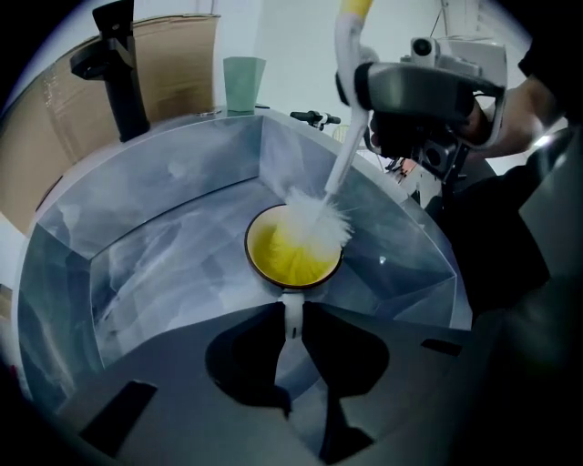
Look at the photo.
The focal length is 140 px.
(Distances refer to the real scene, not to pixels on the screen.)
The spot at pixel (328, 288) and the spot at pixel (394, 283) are 89 millimetres apart.
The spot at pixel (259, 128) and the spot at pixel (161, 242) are 253 millimetres apart.
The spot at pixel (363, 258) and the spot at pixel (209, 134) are 286 millimetres apart.
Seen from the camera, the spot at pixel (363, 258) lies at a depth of 171 millimetres.
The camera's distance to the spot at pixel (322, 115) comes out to 397 millimetres.
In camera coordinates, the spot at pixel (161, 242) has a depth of 173 millimetres.
